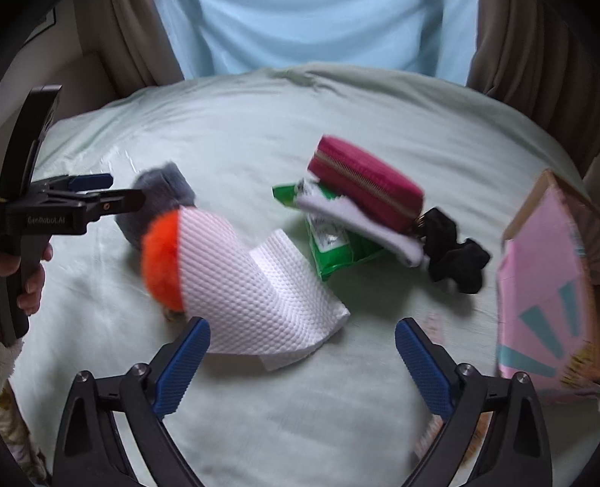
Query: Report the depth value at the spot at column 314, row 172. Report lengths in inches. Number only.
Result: 7.1
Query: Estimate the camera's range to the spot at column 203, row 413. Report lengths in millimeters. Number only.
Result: 121
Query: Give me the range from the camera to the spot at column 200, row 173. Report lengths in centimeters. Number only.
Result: 27.0
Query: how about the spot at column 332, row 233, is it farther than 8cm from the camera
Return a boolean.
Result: True
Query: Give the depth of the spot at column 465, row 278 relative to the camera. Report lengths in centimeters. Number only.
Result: 14.2
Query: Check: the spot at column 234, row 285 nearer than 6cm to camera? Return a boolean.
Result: False
